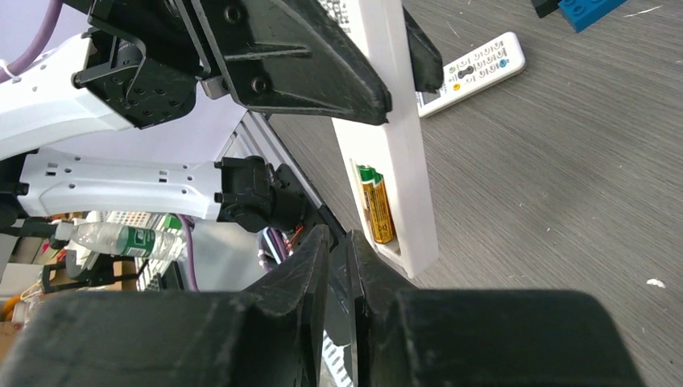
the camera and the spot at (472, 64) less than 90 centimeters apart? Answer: yes
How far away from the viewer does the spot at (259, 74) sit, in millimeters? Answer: Close to 157 millimeters.
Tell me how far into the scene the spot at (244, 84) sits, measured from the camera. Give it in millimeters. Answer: Its depth is about 156 millimeters.
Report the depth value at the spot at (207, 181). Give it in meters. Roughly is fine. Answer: The spot at (207, 181) sits about 0.43 meters away.
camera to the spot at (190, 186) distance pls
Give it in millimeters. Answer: Its depth is about 417 millimeters.
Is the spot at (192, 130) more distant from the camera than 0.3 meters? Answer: yes
